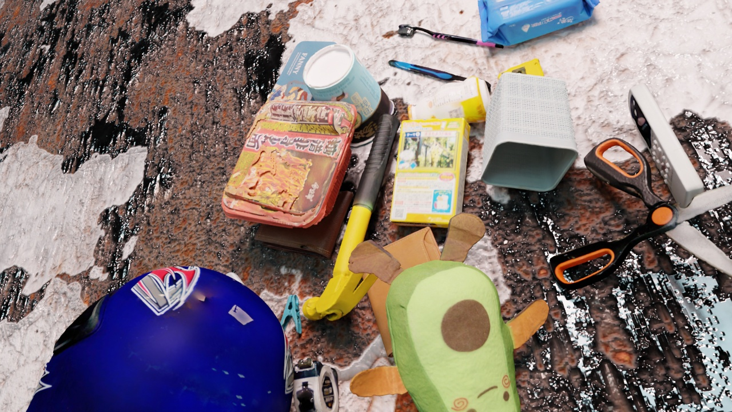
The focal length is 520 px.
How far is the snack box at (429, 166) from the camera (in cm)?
67.7
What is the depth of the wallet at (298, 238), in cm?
74.7
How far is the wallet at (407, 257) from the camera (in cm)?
63.2
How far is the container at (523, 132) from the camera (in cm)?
62.3
